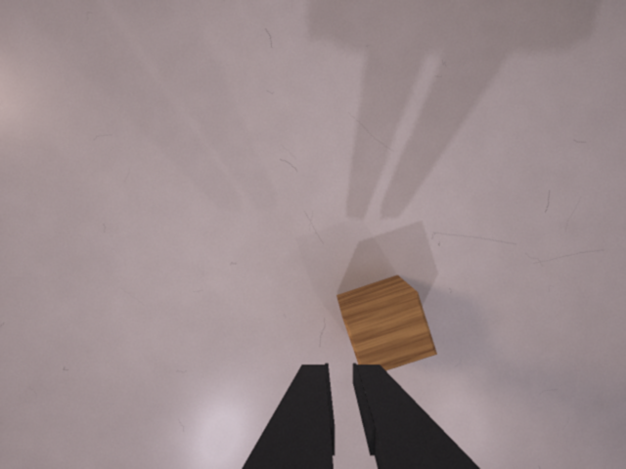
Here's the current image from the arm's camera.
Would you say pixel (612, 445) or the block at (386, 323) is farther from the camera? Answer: Pixel (612, 445).
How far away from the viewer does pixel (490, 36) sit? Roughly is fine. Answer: 17 cm.
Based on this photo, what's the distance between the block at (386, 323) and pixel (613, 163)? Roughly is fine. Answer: 15 cm.
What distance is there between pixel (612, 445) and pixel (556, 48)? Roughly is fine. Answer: 23 cm.
